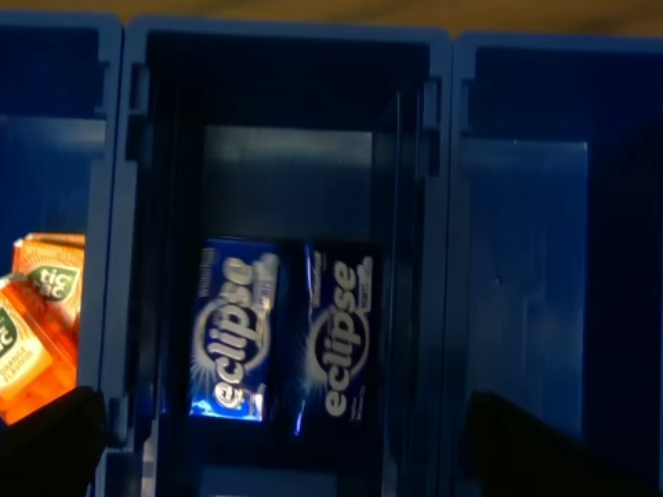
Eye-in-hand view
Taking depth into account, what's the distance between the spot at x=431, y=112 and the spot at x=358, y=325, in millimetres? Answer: 85 mm
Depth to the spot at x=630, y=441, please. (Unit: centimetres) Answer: 19.1 cm
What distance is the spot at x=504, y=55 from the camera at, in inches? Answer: 5.8 in
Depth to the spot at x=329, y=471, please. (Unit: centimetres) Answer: 18.5 cm
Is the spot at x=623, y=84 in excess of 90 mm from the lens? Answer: yes
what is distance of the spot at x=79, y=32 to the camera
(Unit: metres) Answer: 0.137 m
